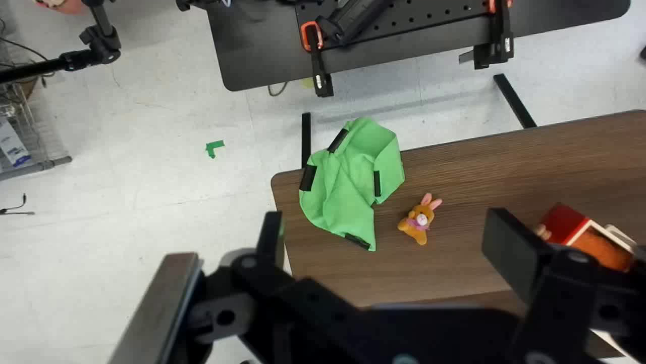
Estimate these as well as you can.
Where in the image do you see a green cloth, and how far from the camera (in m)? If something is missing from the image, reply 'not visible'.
x=348, y=187, 0.661m

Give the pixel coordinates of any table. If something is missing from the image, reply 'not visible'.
x=479, y=172

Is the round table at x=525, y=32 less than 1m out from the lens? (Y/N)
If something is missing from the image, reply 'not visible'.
not visible

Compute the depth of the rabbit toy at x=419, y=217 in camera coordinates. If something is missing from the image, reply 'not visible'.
about 0.646m

